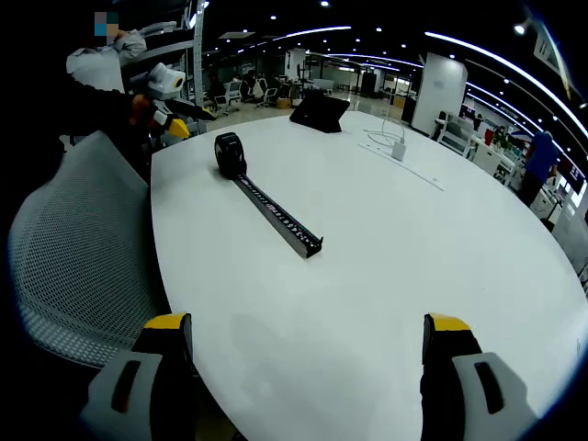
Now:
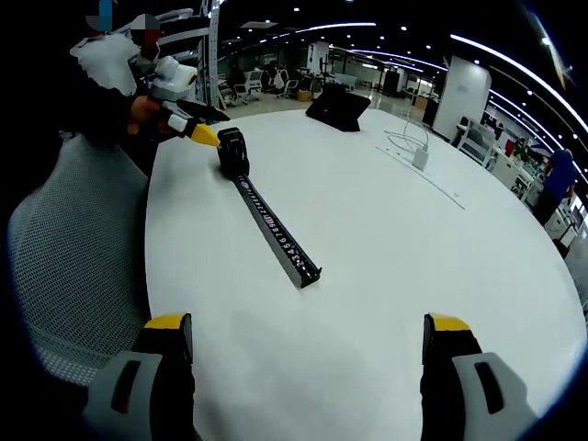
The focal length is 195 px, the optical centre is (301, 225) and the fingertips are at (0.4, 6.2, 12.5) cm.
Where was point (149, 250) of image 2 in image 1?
[159, 245]
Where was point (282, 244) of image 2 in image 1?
[290, 229]
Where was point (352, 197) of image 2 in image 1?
[341, 188]
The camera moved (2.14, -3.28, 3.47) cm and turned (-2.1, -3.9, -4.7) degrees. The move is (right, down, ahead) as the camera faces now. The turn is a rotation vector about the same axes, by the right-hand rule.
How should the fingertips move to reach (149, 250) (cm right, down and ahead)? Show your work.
Same point in image 1: (159, 245)
Lens distortion: too large to triangulate
Depth by eye ≈ 22.3 cm
Right of the camera ≈ -22.5 cm
Down from the camera ≈ 3.7 cm
Offset = (right, down, depth) - fingertips = (-22.5, 3.7, 22.3) - (0.4, 6.2, 12.5) = (-22.9, -2.5, 9.8) cm
Between the fingers? no
